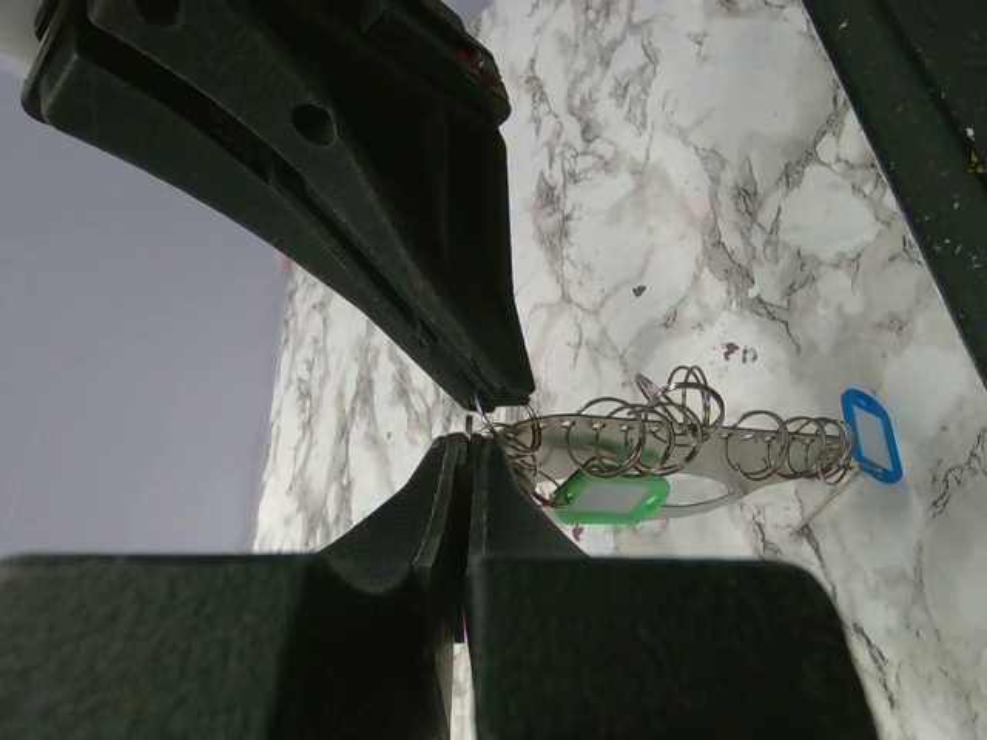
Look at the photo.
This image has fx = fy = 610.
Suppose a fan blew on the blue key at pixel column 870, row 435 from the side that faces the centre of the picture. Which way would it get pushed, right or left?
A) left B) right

B) right

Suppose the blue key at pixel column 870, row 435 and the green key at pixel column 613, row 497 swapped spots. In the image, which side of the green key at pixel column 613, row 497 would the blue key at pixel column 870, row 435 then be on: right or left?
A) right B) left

B) left

